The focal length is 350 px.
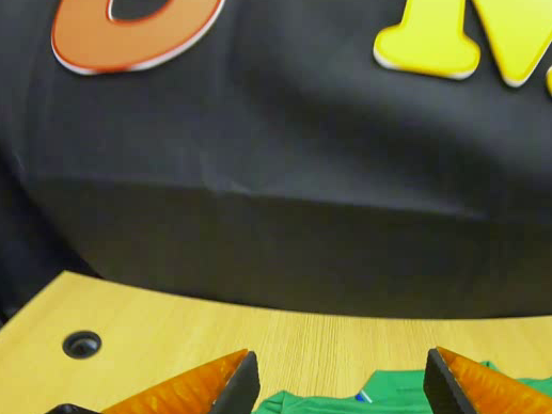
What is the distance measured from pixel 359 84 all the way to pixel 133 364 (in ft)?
1.322

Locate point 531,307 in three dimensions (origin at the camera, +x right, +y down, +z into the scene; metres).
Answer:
(0.351, 0.162, 0.361)

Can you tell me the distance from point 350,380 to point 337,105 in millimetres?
318

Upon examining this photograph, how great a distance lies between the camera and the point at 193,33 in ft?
1.082

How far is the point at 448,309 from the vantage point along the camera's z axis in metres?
0.379

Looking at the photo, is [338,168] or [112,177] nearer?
[338,168]

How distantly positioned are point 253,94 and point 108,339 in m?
0.351

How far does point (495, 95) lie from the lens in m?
0.279

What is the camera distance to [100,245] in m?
0.434

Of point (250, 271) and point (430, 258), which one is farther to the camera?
point (250, 271)

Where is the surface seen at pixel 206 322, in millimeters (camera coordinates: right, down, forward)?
(-90, 156, 390)

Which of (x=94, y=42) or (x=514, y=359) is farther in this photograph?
(x=94, y=42)

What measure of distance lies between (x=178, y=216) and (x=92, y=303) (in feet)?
0.639

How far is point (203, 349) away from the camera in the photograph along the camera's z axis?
344mm

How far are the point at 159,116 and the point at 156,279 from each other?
0.780 ft

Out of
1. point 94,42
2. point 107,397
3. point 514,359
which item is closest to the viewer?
point 107,397

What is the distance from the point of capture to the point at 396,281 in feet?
1.227

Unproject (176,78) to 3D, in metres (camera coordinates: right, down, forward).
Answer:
(-0.117, -0.160, 0.347)

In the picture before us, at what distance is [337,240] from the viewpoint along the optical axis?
366mm

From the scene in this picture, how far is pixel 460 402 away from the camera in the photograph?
0.080m

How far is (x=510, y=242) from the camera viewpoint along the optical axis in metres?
0.325

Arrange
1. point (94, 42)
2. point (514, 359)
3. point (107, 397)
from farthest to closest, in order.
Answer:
point (94, 42)
point (514, 359)
point (107, 397)

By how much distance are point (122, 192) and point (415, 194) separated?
13.40 inches
